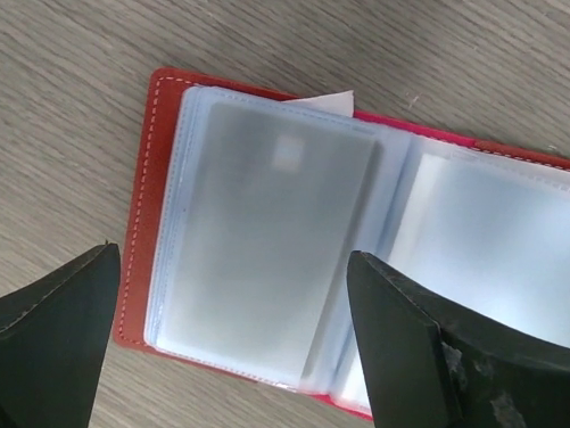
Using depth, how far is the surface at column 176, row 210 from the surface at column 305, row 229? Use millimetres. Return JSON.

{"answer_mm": 42}

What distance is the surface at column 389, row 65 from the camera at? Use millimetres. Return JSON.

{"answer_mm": 152}

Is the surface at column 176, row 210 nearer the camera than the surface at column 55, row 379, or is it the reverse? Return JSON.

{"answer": "surface at column 55, row 379"}

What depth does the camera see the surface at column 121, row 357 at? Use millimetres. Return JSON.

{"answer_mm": 189}

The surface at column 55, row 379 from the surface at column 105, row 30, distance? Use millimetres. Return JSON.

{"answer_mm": 111}

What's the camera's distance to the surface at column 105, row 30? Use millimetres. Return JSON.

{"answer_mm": 155}

